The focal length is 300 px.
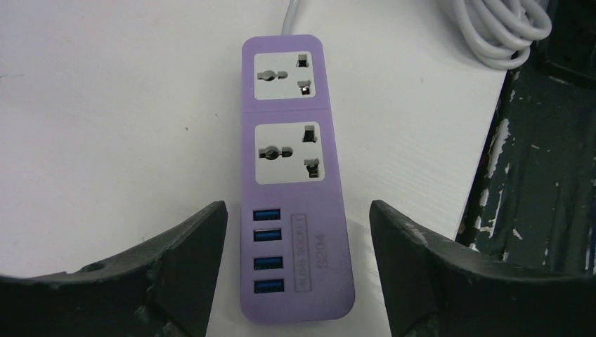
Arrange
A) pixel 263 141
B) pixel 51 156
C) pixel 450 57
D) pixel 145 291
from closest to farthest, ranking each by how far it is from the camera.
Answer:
pixel 145 291 → pixel 263 141 → pixel 51 156 → pixel 450 57

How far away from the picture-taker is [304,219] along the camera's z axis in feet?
0.456

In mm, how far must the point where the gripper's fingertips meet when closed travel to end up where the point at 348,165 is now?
50

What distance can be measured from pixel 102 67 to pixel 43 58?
0.147ft

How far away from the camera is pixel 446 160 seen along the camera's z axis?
0.187 metres

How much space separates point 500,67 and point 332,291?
0.659 feet

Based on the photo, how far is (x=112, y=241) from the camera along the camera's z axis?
0.163 metres

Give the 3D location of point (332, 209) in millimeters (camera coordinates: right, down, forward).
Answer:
(13, 19, 141)

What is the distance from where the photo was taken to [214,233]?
12.6 cm

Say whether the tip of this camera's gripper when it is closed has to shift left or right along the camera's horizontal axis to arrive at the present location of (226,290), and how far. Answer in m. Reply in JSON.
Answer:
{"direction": "left", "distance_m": 0.037}

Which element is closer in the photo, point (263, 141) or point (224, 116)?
point (263, 141)

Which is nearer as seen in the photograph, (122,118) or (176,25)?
(122,118)

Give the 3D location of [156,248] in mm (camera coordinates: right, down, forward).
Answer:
(-43, 23, 89)

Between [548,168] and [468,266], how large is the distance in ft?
0.525

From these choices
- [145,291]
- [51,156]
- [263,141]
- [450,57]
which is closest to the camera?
[145,291]

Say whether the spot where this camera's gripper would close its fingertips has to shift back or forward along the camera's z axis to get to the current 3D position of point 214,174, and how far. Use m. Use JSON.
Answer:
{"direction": "forward", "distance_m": 0.031}

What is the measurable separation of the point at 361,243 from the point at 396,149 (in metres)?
0.064

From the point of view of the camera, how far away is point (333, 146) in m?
0.154

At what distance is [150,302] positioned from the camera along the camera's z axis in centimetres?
7.3

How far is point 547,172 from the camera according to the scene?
7.20 inches

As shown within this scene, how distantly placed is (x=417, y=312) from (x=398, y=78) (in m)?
0.165

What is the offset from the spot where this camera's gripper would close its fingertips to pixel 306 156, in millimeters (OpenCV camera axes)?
(4, -25, 3)

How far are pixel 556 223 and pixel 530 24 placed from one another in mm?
137

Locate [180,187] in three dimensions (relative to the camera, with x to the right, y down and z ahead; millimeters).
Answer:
(-71, 10, 177)

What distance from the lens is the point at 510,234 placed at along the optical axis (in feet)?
0.551

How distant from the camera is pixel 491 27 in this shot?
20.2 cm

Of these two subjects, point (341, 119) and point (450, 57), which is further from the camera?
point (450, 57)
